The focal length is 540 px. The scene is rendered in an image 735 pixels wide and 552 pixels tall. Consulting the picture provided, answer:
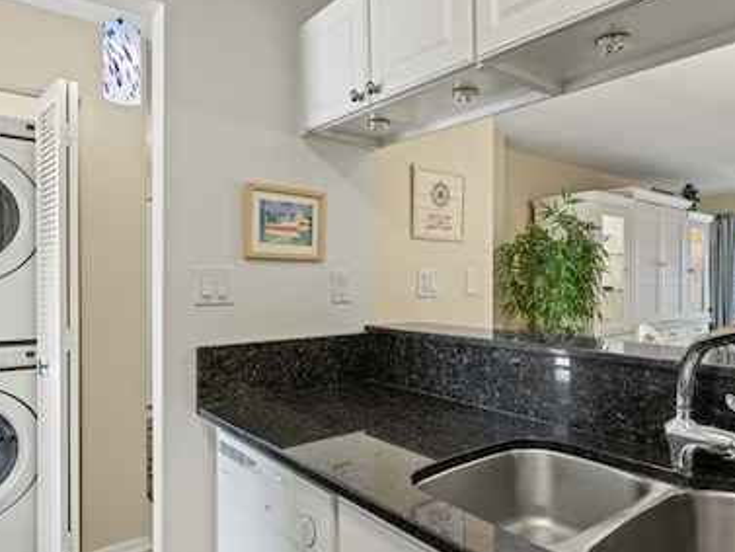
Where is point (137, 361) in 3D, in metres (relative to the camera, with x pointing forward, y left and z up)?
(2.55, 1.02, -0.39)

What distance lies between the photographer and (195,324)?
1.70 metres

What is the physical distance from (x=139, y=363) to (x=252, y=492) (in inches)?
53.2

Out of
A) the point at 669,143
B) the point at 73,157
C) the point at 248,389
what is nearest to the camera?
the point at 248,389

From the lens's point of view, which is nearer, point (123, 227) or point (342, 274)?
point (342, 274)

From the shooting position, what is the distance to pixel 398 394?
1.79 meters

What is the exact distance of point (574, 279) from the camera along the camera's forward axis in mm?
3299

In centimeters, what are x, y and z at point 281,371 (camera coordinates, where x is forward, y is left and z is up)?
(182, 27, -32)

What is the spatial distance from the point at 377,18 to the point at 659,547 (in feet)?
4.57

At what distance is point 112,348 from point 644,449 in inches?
86.5

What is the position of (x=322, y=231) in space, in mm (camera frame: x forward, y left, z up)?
(1927, 147, 158)

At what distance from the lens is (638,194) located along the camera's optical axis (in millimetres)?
4313

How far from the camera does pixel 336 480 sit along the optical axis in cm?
104

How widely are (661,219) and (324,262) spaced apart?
3821mm

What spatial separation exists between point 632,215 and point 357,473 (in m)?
4.01

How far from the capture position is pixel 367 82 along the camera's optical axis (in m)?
1.50

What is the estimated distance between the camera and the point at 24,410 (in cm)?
242

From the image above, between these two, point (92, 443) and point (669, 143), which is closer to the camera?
point (92, 443)

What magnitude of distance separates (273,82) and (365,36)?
17.3 inches

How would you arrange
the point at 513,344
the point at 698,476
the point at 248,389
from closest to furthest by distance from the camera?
the point at 698,476 → the point at 513,344 → the point at 248,389

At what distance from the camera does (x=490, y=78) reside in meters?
1.27

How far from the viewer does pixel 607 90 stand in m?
2.94
